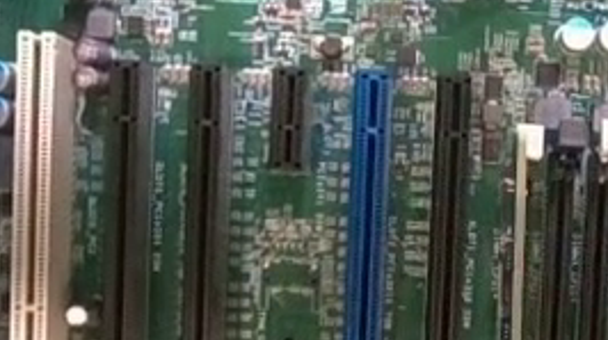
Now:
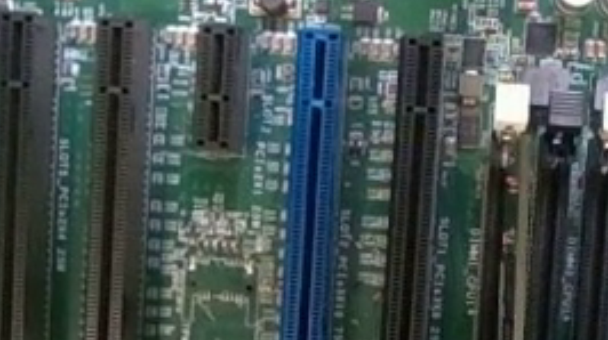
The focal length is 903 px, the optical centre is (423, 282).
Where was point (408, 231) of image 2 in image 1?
[446, 232]
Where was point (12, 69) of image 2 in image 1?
[122, 106]
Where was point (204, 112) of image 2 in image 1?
[280, 139]
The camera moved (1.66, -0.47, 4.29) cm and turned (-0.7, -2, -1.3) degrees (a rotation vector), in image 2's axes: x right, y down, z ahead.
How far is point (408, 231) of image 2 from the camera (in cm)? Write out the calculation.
Same point in image 1: (446, 232)
Lens distortion: small
With the camera's turn undone = (446, 232) rotated by (0.7, 2, 1.3) degrees = (479, 222)
Disparity in x = 479 - 408 = 71 px
Pixels from centre = 479 - 423 = 56 px
Depth = (focal length * move right - pixels from centre * move ahead) / disparity = (903 * 1.66 - 56 * 4.29) / 71 = (1498.98 - 240.24) / 71 = 1258.74 / 71 = 17.7 cm
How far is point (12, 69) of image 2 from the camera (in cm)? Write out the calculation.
Same point in image 1: (122, 106)
Lens distortion: small
With the camera's turn undone = (122, 106) rotated by (0.7, 2, 1.3) degrees = (160, 90)
Disparity in x = 160 - 12 = 148 px
Pixels from centre = 160 - 423 = -263 px
Depth = (focal length * move right - pixels from centre * move ahead) / disparity = (903 * 1.66 - (-263) * 4.29) / 148 = (1498.98 - (-1128.27)) / 148 = 2627.25 / 148 = 17.8 cm
